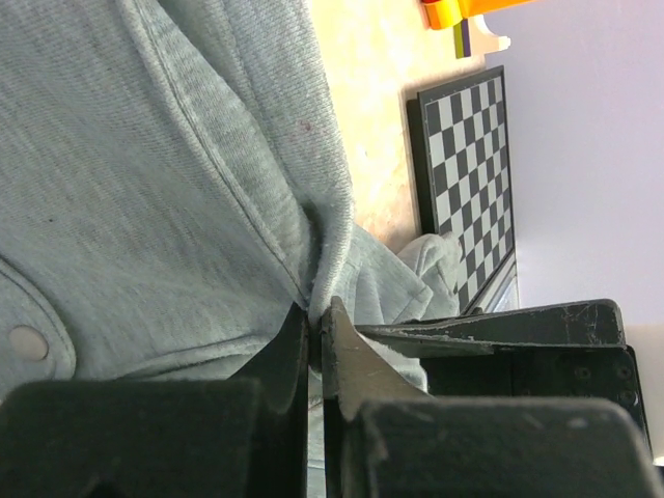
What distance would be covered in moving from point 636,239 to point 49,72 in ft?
2.77

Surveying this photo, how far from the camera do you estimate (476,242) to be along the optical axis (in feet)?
2.14

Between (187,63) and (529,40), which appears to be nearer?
(187,63)

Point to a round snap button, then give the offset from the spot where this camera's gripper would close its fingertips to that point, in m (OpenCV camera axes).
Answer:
(29, 342), offset (-0.112, 0.017, 0.018)

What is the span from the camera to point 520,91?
727mm

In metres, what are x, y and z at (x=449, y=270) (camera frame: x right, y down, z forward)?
(0.135, 0.024, 0.518)

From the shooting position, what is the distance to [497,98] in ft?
2.27

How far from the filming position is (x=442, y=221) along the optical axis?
1.814ft

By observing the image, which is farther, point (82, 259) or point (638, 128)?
point (638, 128)

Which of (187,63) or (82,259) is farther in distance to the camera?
(82,259)

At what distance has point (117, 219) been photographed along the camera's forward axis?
144 millimetres

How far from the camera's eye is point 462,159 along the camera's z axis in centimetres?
58.8

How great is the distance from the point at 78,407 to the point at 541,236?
0.88 meters

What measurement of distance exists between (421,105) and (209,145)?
1.361ft

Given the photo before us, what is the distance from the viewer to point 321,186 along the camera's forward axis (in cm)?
12.4

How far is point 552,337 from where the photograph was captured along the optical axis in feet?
0.65

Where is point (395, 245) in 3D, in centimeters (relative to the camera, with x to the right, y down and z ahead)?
(7.1, -0.4, 50.3)

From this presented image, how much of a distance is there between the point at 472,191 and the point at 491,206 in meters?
0.08
